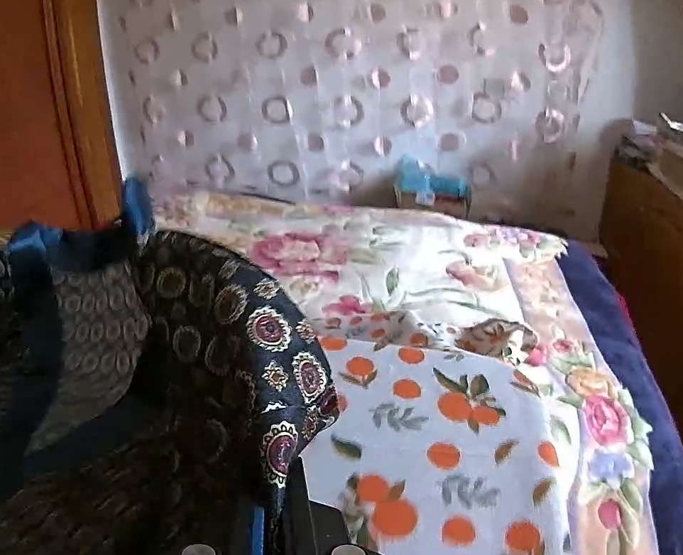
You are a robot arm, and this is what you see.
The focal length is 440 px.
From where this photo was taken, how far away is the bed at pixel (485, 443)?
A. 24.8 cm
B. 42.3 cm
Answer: A
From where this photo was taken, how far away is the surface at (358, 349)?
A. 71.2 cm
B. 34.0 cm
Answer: B
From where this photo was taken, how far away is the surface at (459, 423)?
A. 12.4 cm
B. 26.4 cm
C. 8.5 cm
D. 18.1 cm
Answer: B
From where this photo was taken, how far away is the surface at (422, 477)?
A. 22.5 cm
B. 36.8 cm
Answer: A
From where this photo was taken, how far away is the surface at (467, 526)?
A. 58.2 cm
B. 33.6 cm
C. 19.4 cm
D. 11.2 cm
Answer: C
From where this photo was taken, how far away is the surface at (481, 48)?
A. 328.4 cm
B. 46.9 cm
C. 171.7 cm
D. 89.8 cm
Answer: C
